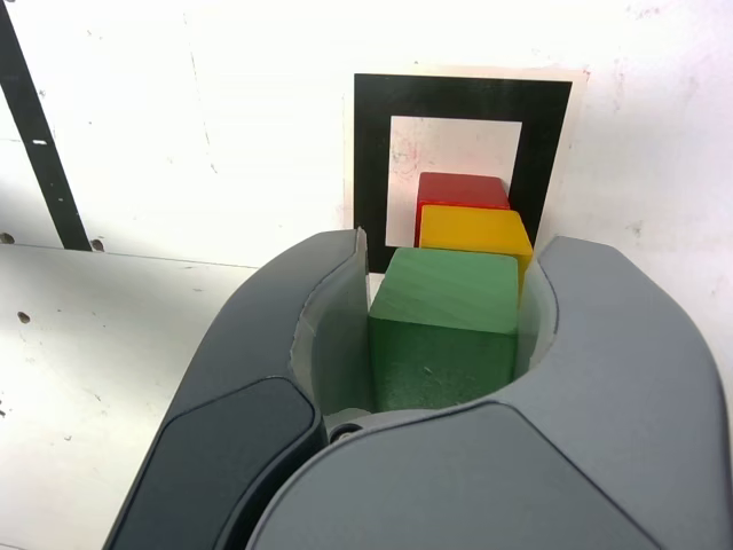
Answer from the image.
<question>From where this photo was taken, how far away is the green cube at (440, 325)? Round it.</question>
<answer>11 centimetres</answer>
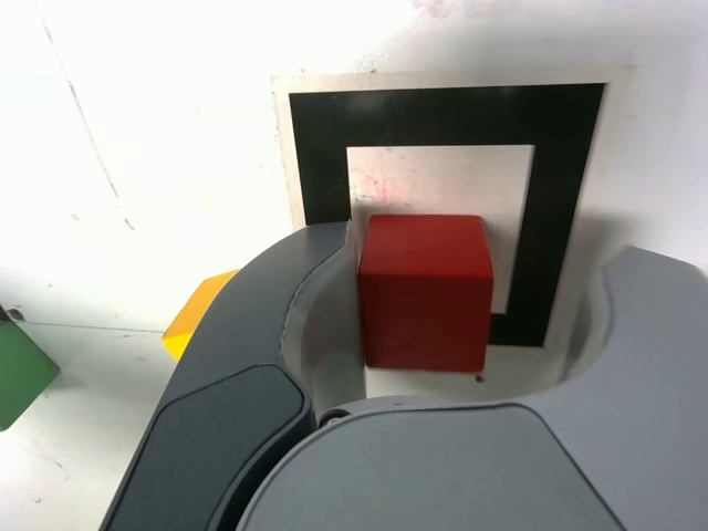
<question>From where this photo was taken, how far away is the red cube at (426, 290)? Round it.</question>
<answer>12 centimetres</answer>
